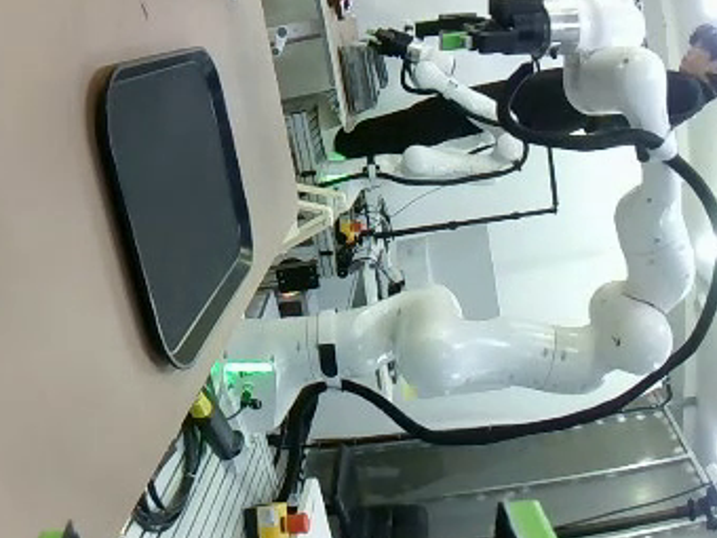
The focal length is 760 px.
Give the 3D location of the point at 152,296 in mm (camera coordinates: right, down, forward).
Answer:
(-171, 23, 623)

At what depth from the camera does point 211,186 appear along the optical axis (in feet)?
2.81

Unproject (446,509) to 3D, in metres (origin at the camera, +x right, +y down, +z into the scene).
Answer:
(0.411, 1.093, 3.369)

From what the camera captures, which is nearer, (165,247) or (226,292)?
(165,247)

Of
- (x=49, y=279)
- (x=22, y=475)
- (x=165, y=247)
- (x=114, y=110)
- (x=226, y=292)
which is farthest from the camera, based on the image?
(x=226, y=292)

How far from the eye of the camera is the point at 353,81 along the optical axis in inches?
94.51

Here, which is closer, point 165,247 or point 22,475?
point 22,475

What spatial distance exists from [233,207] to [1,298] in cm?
53.9

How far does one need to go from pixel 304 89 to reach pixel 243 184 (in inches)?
60.93

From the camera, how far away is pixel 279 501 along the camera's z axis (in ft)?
4.36

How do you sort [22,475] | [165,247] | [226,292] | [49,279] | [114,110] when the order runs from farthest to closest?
[226,292] → [165,247] → [114,110] → [49,279] → [22,475]

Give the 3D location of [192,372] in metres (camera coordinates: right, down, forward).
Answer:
(-0.151, 0.095, 0.687)

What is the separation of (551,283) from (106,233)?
9.778 ft

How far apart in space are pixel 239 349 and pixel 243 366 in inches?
1.71

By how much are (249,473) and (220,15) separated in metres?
0.74

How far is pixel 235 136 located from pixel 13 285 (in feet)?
2.02

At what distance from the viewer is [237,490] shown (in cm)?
119.1

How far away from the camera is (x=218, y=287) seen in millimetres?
815

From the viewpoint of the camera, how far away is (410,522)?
3.33 metres

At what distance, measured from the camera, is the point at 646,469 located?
3.48m

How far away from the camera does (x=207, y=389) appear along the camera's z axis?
104.3cm

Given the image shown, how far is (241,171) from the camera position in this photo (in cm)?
92.4
